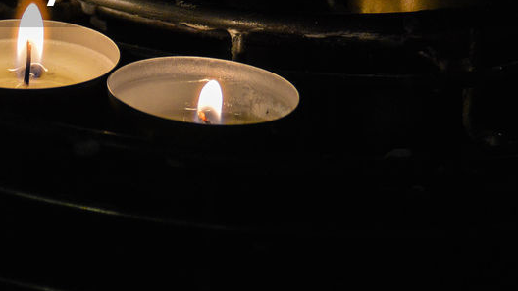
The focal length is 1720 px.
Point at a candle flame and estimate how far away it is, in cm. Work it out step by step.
Pixel: (31, 40)
Opposite edges: (25, 80), (31, 4)
Span in pixels = sqrt((31 - 25)^2 + (80 - 4)^2) = 76 px
Real span ≈ 1.5 cm
Distance from the camera = focal length * real span / span in pixels = 1720 * 1.5 / 76 = 33.9 cm
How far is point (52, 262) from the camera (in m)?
0.307
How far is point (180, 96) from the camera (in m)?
0.342
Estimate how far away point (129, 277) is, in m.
0.306
